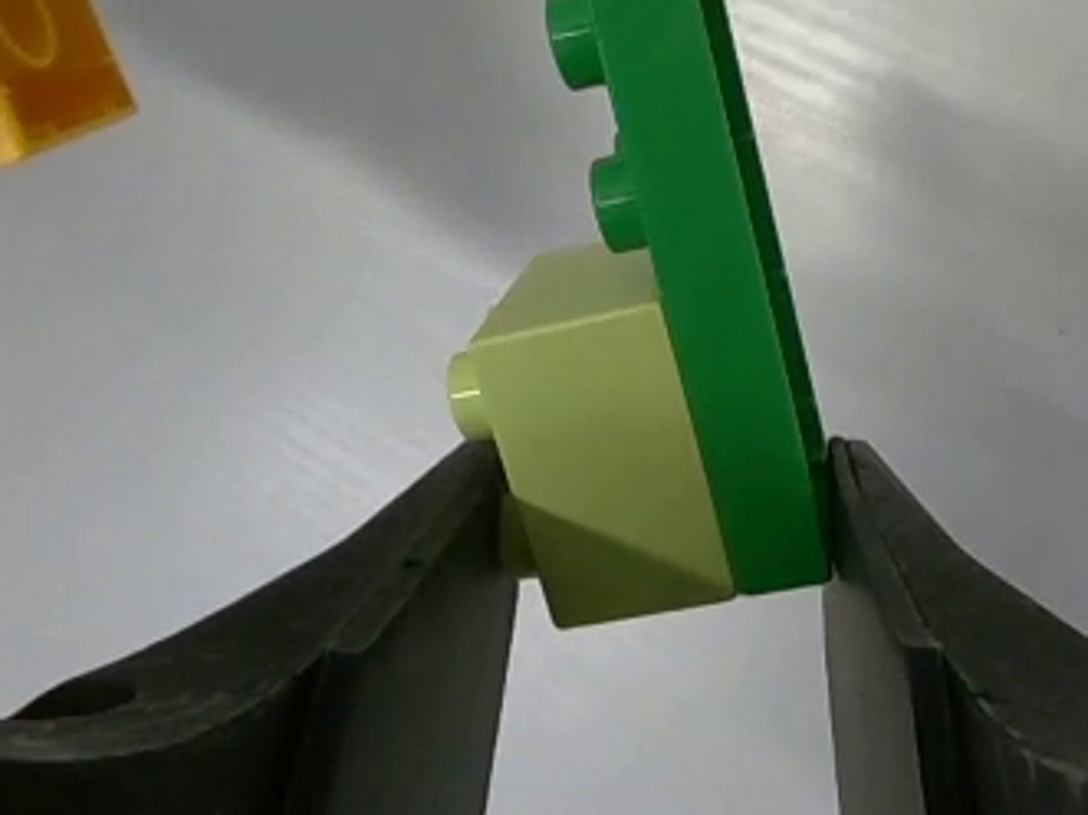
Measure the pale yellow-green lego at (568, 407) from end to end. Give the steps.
Real size ≈ 3.8 cm
Edges: (532, 265), (623, 615)
Apparent size = √((623 - 532)² + (615 - 265)²) = 362 px
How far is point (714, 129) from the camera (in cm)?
11.2
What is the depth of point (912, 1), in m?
0.235
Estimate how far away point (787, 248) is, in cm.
24.4
